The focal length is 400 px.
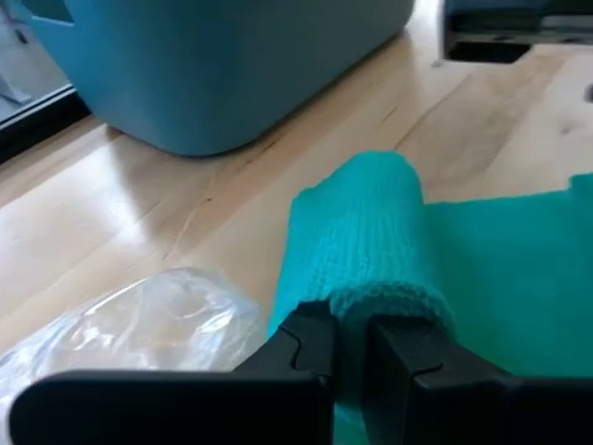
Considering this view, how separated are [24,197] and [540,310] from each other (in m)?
0.27

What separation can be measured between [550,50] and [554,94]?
60 mm

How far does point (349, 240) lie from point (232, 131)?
5.60 inches

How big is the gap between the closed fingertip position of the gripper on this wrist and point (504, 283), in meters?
0.07

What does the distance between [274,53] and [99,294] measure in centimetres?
14.4

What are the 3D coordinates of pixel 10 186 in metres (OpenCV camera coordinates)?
(-0.179, -0.023, 0.249)

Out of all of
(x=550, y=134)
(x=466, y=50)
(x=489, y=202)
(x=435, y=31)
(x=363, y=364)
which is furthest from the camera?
(x=435, y=31)

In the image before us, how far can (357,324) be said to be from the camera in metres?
0.08

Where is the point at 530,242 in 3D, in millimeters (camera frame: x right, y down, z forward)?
(89, 8, 150)

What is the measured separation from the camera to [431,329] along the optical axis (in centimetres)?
7.3

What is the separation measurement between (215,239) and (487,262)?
4.50 inches

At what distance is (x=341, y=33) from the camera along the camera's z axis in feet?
0.80

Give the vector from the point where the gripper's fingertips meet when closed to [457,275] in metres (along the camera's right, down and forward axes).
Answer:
(0.048, -0.001, 0.036)

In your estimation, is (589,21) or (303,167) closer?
(589,21)

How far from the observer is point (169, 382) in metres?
0.03

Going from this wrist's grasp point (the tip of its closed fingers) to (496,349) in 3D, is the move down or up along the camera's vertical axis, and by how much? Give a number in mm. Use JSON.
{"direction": "down", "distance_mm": 20}

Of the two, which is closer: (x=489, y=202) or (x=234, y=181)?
(x=489, y=202)

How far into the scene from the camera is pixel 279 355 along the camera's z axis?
63mm

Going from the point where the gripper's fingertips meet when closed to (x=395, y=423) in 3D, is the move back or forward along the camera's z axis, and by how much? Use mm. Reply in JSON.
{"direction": "back", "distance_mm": 44}

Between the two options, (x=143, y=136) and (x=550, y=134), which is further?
(x=143, y=136)

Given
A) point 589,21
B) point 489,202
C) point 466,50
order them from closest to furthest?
1. point 589,21
2. point 466,50
3. point 489,202

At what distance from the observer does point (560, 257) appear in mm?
144

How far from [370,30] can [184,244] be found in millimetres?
192

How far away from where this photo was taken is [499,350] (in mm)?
123

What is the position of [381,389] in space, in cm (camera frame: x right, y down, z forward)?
(1.5, 3.1, 7.2)

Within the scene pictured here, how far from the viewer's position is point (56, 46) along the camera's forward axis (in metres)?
0.23

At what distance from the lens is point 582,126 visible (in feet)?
0.65
